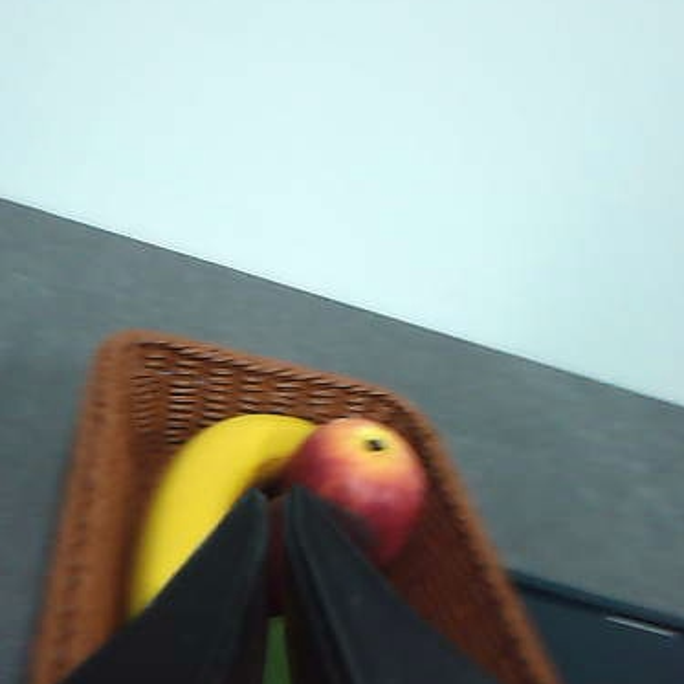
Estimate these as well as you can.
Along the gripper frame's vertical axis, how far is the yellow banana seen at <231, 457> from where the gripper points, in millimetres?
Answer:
Move 132 mm down.
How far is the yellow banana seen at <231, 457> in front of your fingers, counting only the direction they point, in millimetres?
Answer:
Roughly 241 mm.
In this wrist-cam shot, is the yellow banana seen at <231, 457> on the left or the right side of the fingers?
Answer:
Left for the yellow banana seen at <231, 457>.
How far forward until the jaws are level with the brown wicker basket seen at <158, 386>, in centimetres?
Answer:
Estimated 30.5 cm.
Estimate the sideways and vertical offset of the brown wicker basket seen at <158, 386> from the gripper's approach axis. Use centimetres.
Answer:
It's 6.5 cm left and 12.5 cm down.
